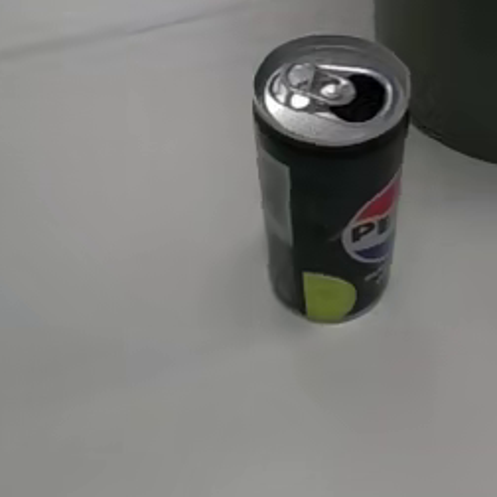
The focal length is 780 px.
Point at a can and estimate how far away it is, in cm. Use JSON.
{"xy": [328, 133], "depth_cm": 24.7}
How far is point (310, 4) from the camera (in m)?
0.434
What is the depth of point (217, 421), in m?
0.299
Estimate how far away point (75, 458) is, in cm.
29.1
